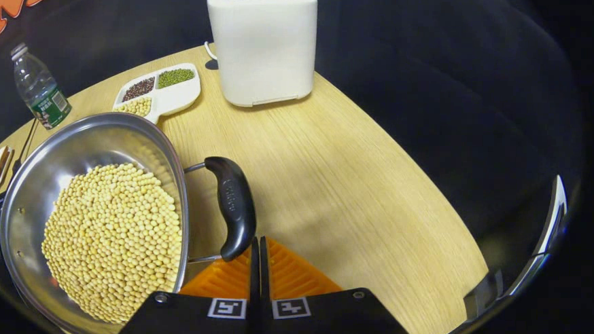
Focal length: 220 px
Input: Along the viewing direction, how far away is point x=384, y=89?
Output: Approximately 0.593 m.
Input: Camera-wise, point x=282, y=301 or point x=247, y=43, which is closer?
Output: Point x=282, y=301.
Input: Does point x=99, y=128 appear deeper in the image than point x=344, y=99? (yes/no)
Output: No.
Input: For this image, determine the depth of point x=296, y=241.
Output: Approximately 0.171 m.
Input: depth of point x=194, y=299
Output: Approximately 0.063 m.
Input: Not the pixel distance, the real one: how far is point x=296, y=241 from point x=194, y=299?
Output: Approximately 0.115 m.
